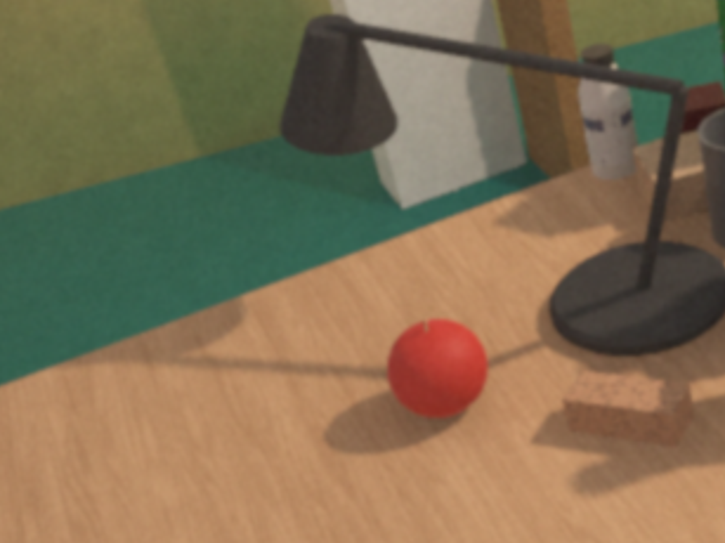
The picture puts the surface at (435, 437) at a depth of 103.1 cm.
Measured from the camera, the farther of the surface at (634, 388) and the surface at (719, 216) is the surface at (719, 216).
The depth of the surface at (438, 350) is 101.0 cm.
